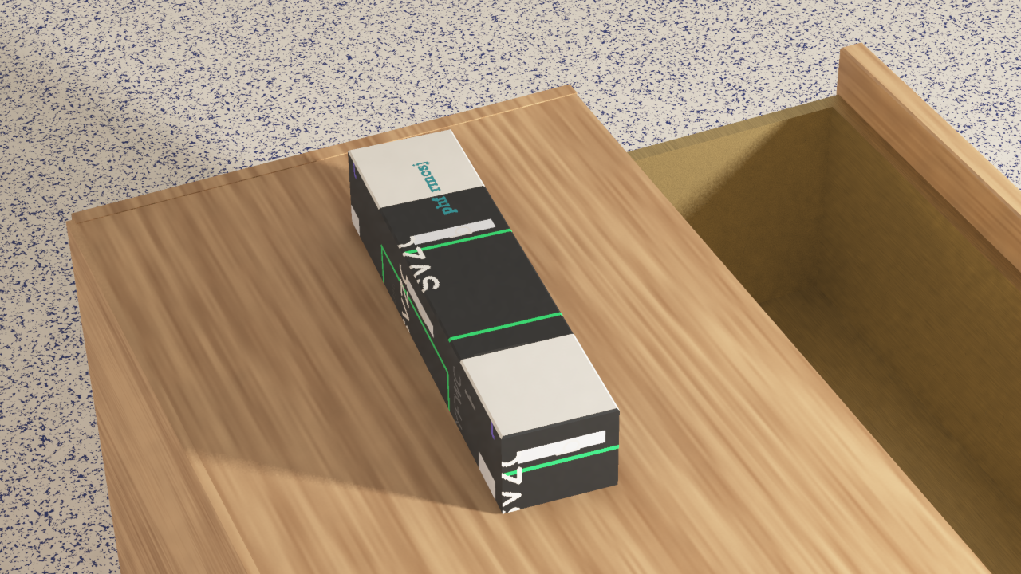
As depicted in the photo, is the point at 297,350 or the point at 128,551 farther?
the point at 128,551

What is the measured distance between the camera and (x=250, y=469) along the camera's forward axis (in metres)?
0.886

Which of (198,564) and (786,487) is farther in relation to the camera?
(198,564)

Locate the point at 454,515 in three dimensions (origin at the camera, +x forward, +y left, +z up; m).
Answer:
(0.865, 0.020, -0.083)

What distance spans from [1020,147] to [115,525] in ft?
2.382

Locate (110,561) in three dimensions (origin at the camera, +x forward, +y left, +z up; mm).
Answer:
(1277, 215, -148)

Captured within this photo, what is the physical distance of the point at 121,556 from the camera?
44.15 inches

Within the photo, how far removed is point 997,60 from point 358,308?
0.821 meters

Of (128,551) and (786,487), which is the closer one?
(786,487)

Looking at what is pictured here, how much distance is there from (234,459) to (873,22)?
0.922 m

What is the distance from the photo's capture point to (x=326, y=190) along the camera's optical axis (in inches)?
40.38

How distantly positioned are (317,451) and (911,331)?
0.351 m

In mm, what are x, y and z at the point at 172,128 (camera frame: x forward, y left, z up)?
(1602, 228, 107)

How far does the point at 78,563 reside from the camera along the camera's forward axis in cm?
127.6

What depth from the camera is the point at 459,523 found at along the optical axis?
862 millimetres

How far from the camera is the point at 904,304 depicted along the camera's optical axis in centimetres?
112.2

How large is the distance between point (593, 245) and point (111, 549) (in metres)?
0.416

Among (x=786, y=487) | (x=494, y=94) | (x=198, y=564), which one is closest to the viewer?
(x=786, y=487)

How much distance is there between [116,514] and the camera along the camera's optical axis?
1.099 metres

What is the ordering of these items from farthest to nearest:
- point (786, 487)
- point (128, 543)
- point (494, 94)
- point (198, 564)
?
point (494, 94) > point (128, 543) > point (198, 564) > point (786, 487)

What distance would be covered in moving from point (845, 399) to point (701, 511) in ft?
0.935

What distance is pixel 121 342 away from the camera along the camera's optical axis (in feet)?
3.149

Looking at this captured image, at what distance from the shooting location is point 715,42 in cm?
168.0
